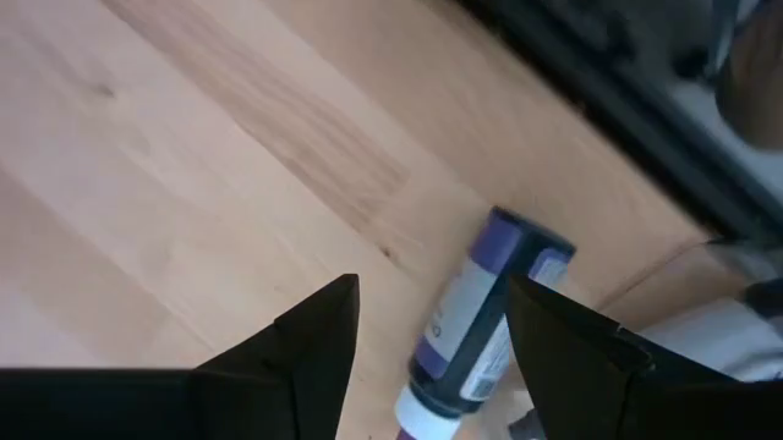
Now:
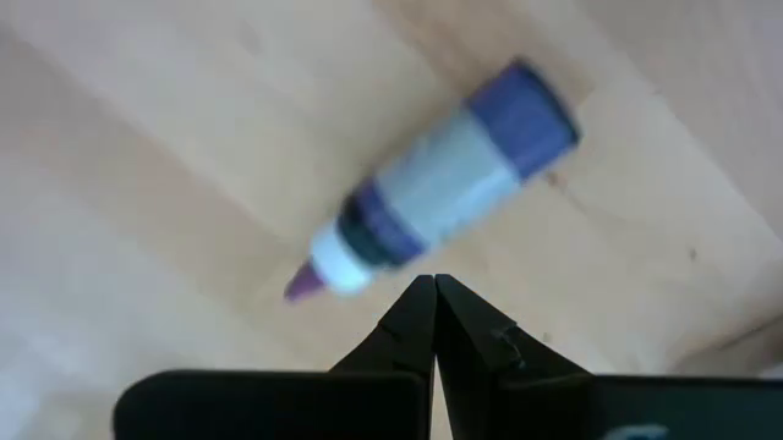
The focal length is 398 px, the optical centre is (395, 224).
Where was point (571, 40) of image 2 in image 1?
[390, 140]
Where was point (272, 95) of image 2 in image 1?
[165, 182]
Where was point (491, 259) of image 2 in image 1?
hidden
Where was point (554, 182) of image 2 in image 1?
[388, 255]
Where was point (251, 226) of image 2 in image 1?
[145, 289]
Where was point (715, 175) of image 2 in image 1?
hidden
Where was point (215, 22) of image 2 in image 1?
[126, 128]
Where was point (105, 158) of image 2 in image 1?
[33, 230]
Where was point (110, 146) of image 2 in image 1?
[38, 220]
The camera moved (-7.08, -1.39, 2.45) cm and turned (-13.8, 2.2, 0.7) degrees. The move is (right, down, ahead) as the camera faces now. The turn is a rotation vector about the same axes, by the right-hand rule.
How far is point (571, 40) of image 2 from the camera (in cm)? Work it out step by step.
In image 1: (390, 140)
Lens distortion: small
With the camera's turn undone = (390, 140) rotated by (13.8, -2.2, -0.7) degrees = (372, 32)
Disparity in x = 372 - 571 = -199 px
Pixels from centre = 372 - 395 = -23 px
Depth = (focal length * move right - pixels from centre * move ahead) / disparity = (398 * (-7.08) - (-23) * 2.45) / (-199) = (-2817.84 - (-56.35)) / (-199) = -2761.49 / (-199) = 13.9 cm
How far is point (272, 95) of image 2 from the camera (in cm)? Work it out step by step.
In image 1: (165, 182)
Lens distortion: small
With the camera's turn undone = (165, 182) rotated by (13.8, -2.2, -0.7) degrees = (129, 81)
Disparity in x = 129 - 272 = -143 px
Pixels from centre = 129 - 395 = -266 px
Depth = (focal length * move right - pixels from centre * move ahead) / disparity = (398 * (-7.08) - (-266) * 2.45) / (-143) = (-2817.84 - (-651.7)) / (-143) = -2166.14 / (-143) = 15.1 cm
